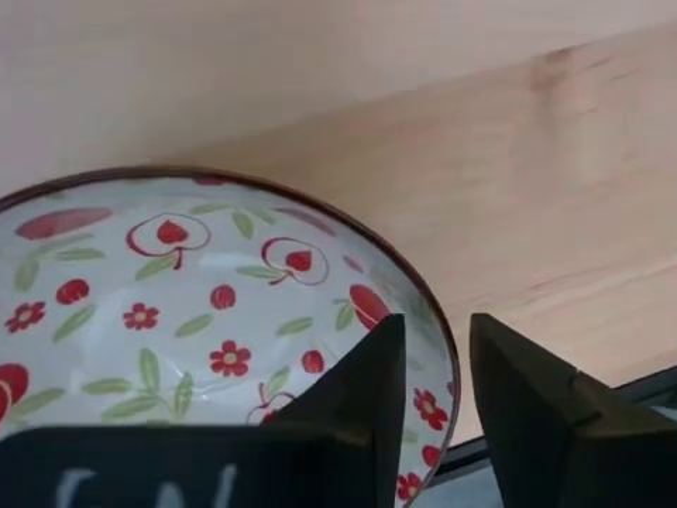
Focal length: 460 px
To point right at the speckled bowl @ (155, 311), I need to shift 7 cm left and 0 cm up.
